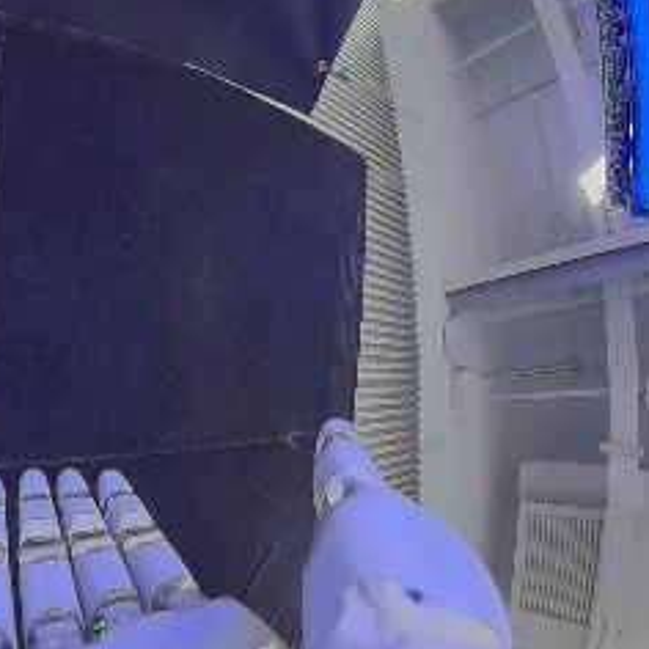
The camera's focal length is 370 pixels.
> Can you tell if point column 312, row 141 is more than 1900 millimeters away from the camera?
no
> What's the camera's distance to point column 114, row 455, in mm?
685 millimeters
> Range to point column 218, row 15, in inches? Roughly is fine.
32 inches
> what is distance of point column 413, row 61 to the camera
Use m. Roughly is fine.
2.04 meters
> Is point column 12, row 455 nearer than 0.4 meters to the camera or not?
no
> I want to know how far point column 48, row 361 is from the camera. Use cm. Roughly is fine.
60 centimeters
